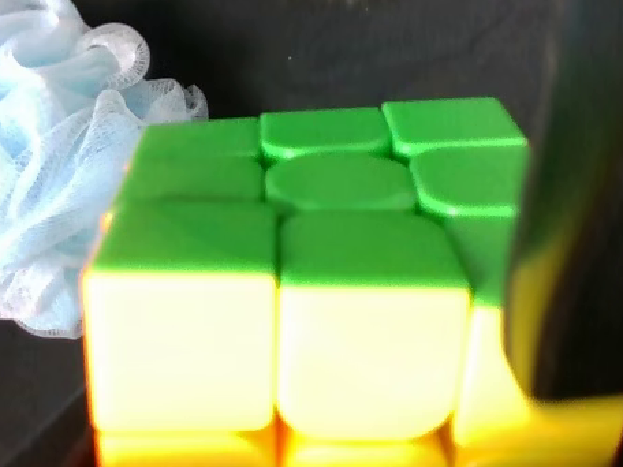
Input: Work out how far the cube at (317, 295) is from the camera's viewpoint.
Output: 75 mm
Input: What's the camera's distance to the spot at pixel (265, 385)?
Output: 80 mm
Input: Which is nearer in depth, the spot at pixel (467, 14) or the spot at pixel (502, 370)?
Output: The spot at pixel (502, 370)
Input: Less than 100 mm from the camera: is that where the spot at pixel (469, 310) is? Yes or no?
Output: Yes
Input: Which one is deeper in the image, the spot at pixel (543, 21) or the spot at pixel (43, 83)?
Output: The spot at pixel (543, 21)
